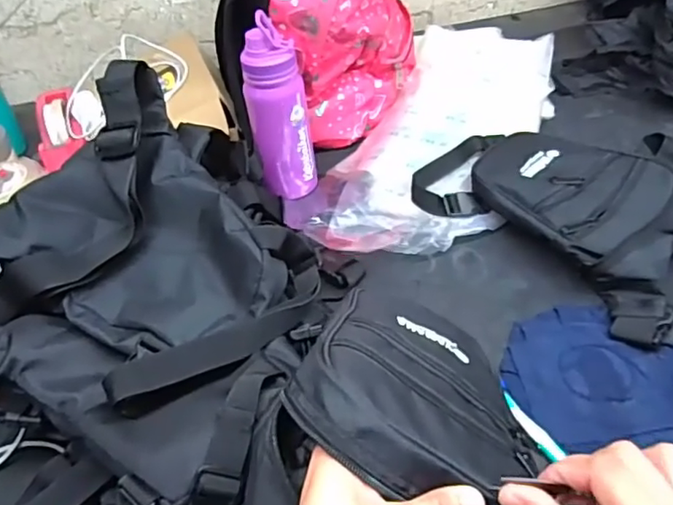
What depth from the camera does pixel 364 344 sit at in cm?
37.5

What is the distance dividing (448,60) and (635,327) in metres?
0.508

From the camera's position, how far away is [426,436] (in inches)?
12.48

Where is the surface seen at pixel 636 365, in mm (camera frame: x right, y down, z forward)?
(290, 108, 571)

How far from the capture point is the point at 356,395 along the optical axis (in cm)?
31.6

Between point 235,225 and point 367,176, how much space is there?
1.110ft

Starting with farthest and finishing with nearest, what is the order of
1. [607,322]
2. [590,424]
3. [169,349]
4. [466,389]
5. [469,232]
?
1. [469,232]
2. [607,322]
3. [590,424]
4. [169,349]
5. [466,389]

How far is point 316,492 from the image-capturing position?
0.964 feet

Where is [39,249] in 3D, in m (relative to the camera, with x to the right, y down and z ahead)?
(-0.260, -0.003, 0.506)

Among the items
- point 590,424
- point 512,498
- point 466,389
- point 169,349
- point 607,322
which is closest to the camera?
point 512,498

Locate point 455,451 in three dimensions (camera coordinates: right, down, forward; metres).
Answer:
(0.064, 0.106, 0.322)

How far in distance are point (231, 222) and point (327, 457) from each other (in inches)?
9.99

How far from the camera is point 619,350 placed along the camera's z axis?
1.910 ft

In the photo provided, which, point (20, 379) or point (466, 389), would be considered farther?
point (20, 379)

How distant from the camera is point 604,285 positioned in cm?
62.3

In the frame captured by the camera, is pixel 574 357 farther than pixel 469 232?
No

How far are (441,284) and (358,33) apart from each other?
35.0cm

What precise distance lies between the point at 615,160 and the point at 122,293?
58.3 centimetres

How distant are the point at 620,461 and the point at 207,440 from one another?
0.257 meters

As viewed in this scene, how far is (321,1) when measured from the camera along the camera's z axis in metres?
0.701

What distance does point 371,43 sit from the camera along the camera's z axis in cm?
80.0

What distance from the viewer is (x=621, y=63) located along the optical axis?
0.935 metres

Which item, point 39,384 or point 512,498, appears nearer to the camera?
point 512,498
